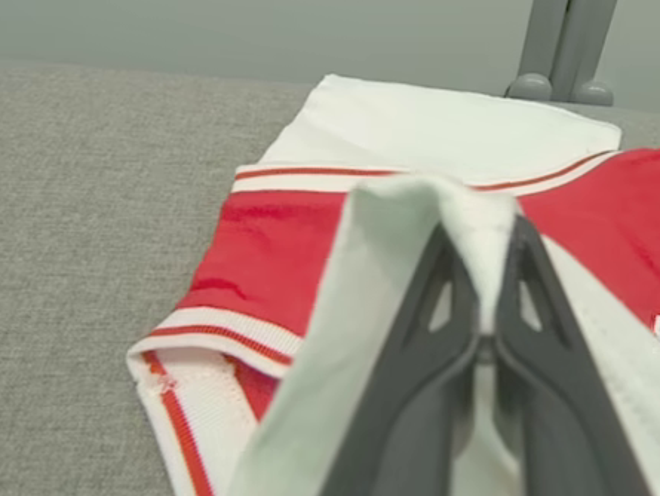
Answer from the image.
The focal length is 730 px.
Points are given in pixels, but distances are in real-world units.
Query: Straight-line distance, point (611, 193) to point (37, 287)?
Result: 193 mm
Query: Can you tell how far point (278, 201) is from the camera?
Result: 244 mm
Query: Depth estimate for point (110, 254), please.
Result: 239 mm
Query: How far apart are point (641, 262) and point (110, 254) in real space, point to point?
Result: 173 mm
